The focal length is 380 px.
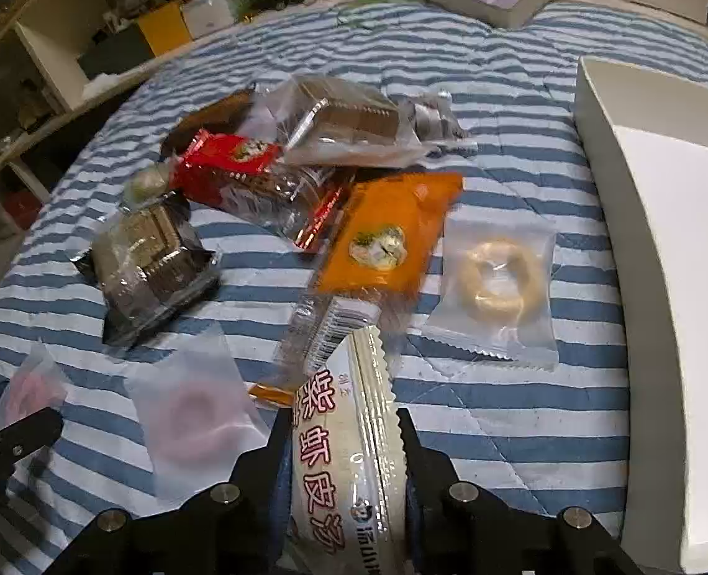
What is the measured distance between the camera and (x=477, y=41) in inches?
10.85

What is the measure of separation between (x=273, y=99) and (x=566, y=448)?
0.241 metres

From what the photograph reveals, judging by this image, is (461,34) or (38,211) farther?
(38,211)

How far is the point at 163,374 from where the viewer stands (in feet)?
0.525

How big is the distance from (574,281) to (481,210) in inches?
2.32

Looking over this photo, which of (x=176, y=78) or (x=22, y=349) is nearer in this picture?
(x=22, y=349)

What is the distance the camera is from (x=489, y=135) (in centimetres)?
21.1

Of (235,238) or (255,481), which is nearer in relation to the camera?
(255,481)

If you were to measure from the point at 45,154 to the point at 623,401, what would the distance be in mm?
1049

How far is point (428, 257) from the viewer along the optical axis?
0.546 ft

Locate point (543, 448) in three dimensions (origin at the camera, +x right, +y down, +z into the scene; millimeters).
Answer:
(72, 59, 123)

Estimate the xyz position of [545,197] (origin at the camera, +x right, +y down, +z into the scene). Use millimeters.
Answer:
(101, -49, 182)

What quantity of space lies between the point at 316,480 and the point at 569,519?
61 millimetres

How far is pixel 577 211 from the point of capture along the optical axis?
0.174 meters

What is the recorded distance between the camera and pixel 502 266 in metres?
0.159

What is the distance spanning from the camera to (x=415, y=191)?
0.178m

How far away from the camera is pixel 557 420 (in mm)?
127
